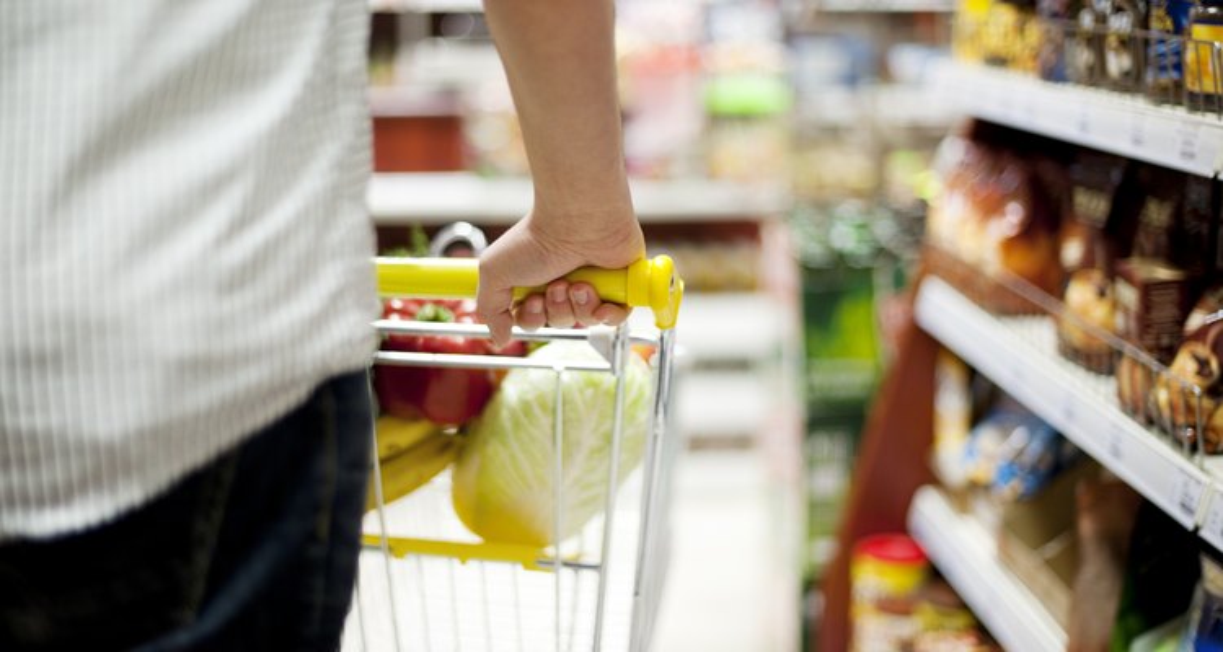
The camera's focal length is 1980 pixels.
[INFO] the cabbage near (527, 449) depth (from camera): 1.74m
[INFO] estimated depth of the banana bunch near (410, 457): 1.79m
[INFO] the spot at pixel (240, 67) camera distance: 1.30m
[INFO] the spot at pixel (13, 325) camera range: 1.24m
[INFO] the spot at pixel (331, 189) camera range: 1.34m
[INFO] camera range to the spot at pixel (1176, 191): 2.05m
